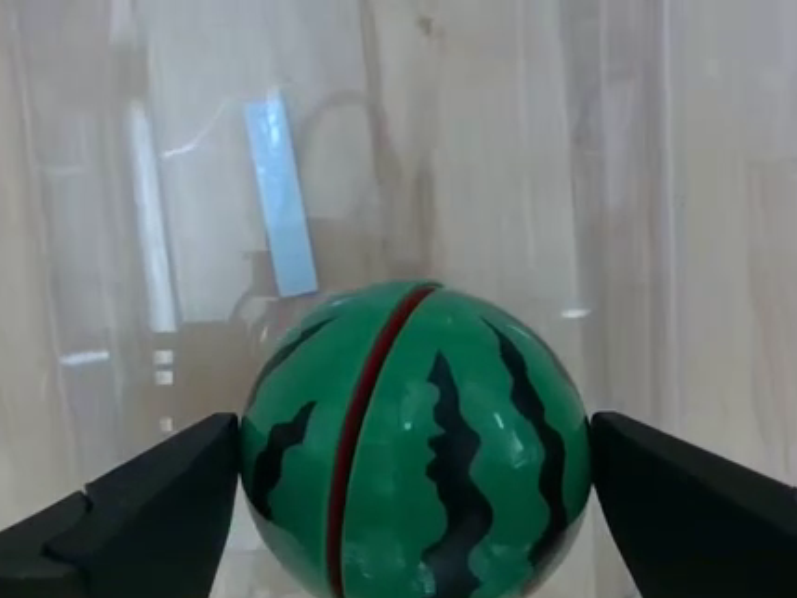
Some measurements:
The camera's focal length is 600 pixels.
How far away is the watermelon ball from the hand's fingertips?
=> About 0.9 in from the watermelon ball.
